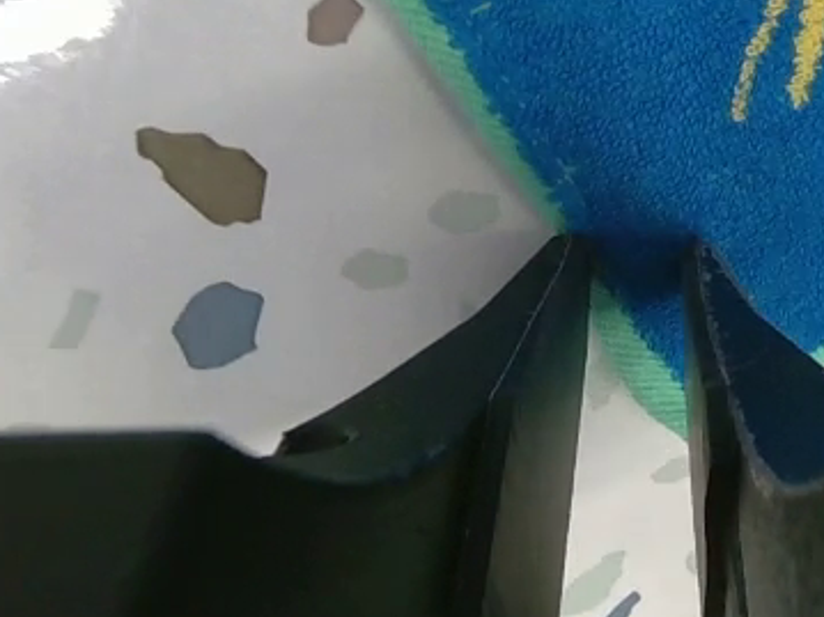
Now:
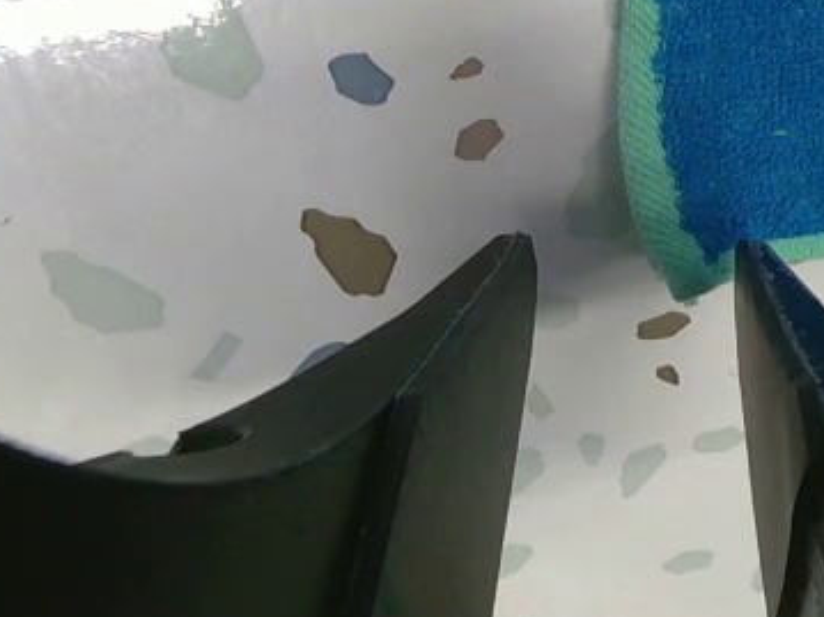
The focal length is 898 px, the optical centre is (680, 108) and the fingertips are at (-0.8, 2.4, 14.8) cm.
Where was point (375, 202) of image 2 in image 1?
[223, 113]
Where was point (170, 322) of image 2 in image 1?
[5, 286]
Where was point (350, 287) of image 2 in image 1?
[217, 217]
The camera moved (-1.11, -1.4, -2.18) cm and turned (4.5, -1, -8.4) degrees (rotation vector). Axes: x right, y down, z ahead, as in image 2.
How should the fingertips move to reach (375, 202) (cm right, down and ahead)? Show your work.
Same point in image 1: (223, 113)
Lens distortion: small
Without the rotation = (223, 113) rotated by (-4.5, 1, 8.4) degrees = (241, 118)
Parallax in x = 241 - 375 = -134 px
Pixels from centre = 241 - 680 = -439 px
Depth = (focal length * move right - pixels from centre * move ahead) / parallax = (898 * (-1.11) - (-439) * (-2.18)) / (-134) = (-996.78 - 957.02) / (-134) = -1953.8 / (-134) = 14.6 cm
Right of the camera = (x - centre x) * depth / focal length = (375 - 680) * 14.6 / 898 = -5.0 cm
Down from the camera = (y - centre y) * depth / focal length = (202 - 108) * 14.6 / 898 = 1.5 cm
Offset = (right, down, depth) - fingertips = (-5.0, 1.5, 14.6) - (-0.8, 2.4, 14.8) = (-4.2, -0.9, -0.2) cm
Between the fingers? maybe
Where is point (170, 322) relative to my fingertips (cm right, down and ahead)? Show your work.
Same point in image 1: (5, 286)
Lens distortion: small
Without the rotation = (5, 286) rotated by (-4.5, 1, 8.4) degrees = (-4, 257)
Parallax in x = -4 - 170 = -174 px
Pixels from centre = -4 - 680 = -684 px
Depth = (focal length * move right - pixels from centre * move ahead) / parallax = (898 * (-1.11) - (-684) * (-2.18)) / (-174) = (-996.78 - 1491.12) / (-174) = -2487.9 / (-174) = 14.3 cm
Right of the camera = (x - centre x) * depth / focal length = (170 - 680) * 14.3 / 898 = -8.1 cm
Down from the camera = (y - centre y) * depth / focal length = (322 - 108) * 14.3 / 898 = 3.4 cm
Offset = (right, down, depth) - fingertips = (-8.1, 3.4, 14.3) - (-0.8, 2.4, 14.8) = (-7.3, 1.0, -0.5) cm
Between the fingers? no
